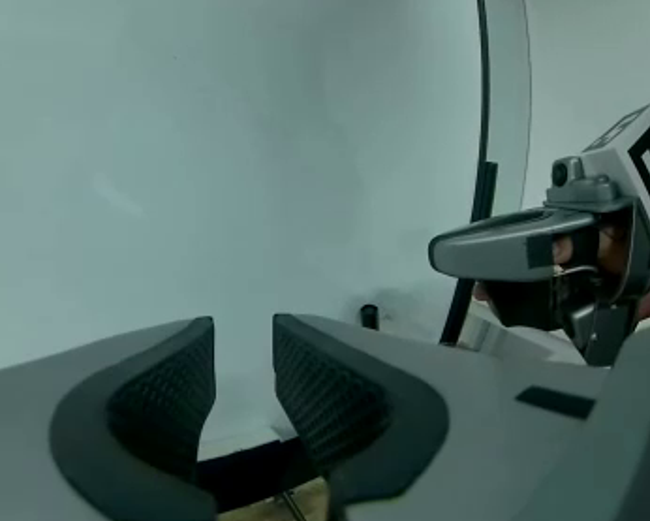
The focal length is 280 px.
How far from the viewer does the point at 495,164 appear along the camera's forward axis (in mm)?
377

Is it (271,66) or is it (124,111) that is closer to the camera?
(124,111)

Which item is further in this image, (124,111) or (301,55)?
(301,55)

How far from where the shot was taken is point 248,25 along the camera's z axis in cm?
13.1

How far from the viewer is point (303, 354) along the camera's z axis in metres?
0.09

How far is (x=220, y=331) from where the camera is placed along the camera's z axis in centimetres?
19.6

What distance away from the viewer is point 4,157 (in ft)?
0.25

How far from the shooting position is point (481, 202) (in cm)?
38.5

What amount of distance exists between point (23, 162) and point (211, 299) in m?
0.14

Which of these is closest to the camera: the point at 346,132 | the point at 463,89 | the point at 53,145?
the point at 53,145

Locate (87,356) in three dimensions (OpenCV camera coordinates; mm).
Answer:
(-60, 30, 60)

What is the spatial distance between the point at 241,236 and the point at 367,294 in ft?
0.49

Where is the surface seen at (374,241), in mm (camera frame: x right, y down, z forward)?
(45, -16, 267)

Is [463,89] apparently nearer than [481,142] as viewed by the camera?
Yes

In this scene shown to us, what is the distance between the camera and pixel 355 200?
0.771 feet

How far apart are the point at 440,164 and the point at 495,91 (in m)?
0.23

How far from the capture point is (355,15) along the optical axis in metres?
0.18

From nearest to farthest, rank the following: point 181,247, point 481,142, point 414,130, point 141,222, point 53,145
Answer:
1. point 53,145
2. point 141,222
3. point 181,247
4. point 414,130
5. point 481,142

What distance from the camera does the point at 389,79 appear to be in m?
0.22

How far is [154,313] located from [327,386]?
5.27 inches

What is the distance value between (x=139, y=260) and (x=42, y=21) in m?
0.15

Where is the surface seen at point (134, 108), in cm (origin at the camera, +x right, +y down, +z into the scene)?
(-9.7, -7.7, 11.0)

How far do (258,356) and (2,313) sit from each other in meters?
0.18
